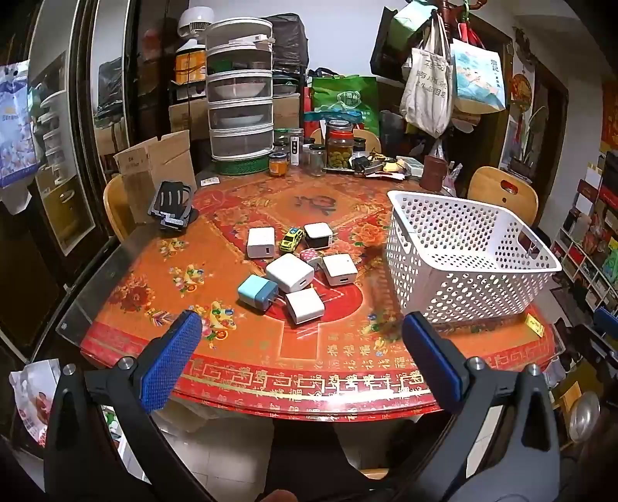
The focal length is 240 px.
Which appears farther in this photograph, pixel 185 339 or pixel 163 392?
pixel 185 339

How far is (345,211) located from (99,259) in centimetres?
88.0

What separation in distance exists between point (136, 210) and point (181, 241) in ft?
0.632

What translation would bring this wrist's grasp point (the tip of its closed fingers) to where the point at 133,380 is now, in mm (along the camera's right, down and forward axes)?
(-58, 13, -74)

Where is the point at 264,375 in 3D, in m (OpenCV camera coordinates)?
(-0.046, 0.159, 0.254)

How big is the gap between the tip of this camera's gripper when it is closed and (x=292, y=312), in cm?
18.5

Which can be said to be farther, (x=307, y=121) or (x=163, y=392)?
(x=307, y=121)

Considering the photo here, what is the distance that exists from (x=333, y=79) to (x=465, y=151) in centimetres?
83.1

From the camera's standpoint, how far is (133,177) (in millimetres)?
458

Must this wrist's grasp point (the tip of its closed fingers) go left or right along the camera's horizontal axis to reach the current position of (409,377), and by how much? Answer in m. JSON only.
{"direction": "right", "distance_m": 0.135}

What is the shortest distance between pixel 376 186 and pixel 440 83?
2.007ft

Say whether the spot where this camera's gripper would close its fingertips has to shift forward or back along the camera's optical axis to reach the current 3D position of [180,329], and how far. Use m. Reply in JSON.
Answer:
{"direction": "back", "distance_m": 0.043}

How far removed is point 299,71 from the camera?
1.019 metres

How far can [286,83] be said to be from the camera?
1.006m

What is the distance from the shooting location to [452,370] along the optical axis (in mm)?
63

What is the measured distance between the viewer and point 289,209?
59.8 centimetres

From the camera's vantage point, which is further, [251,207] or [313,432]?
[251,207]

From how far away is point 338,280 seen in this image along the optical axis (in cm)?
36.9

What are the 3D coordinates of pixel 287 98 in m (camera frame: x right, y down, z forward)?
(-0.076, -0.740, 1.050)

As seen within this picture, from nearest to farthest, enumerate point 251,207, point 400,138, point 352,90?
1. point 251,207
2. point 352,90
3. point 400,138

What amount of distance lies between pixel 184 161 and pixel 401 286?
0.636 meters

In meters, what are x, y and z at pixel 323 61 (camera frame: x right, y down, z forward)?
(0.140, -1.210, 1.234)

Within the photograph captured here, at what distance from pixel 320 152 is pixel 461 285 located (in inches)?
25.30

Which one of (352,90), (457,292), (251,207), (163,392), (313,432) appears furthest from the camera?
(352,90)

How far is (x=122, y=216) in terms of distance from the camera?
56.0cm

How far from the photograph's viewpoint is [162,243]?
1.539ft

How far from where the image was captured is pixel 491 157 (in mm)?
1034
